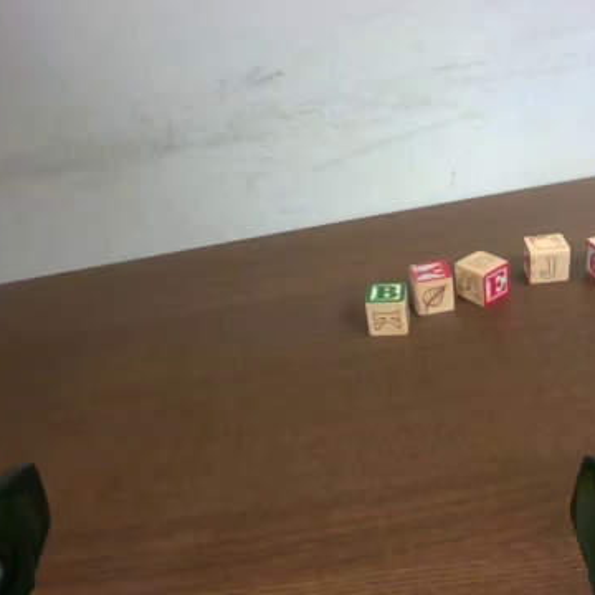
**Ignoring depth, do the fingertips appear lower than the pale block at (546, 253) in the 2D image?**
Yes.

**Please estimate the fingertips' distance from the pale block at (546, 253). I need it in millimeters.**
My estimate: 384 millimeters.

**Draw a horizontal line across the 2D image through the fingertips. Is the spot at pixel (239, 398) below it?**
No.

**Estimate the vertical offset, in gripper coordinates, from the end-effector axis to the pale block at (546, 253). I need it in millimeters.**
The gripper should go 82 millimeters down.

